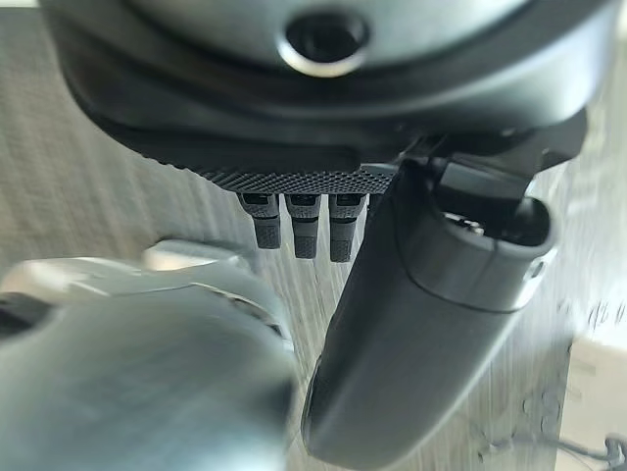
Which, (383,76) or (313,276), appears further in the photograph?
(313,276)

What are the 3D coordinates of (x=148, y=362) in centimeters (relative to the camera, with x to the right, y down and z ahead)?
(-9.1, 5.8, 15.2)

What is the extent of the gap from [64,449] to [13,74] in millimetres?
663

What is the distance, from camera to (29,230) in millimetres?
529

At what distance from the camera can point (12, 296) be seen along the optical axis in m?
0.135

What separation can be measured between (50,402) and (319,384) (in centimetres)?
12.2

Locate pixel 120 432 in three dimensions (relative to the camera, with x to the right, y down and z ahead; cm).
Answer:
(-8.7, 7.7, 12.4)

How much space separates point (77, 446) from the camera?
0.115m

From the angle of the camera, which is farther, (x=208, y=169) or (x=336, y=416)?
(x=336, y=416)

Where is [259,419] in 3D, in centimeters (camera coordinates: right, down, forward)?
(-2.4, 6.1, 10.7)

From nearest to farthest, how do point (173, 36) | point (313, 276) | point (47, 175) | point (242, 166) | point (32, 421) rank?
1. point (173, 36)
2. point (242, 166)
3. point (32, 421)
4. point (47, 175)
5. point (313, 276)

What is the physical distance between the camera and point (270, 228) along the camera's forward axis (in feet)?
0.477

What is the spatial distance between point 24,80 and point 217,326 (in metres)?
0.650

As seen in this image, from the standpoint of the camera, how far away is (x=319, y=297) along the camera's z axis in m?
0.750

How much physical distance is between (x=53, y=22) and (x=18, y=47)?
0.696m

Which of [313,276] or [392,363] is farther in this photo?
[313,276]

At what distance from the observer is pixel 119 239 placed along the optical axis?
1.866 ft

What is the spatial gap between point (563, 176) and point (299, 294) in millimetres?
939

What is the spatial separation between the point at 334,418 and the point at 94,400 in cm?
11.4

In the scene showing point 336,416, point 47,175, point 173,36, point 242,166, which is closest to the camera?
point 173,36

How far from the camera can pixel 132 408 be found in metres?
0.133

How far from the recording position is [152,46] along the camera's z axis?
1.65 inches

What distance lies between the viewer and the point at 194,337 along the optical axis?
12.9cm
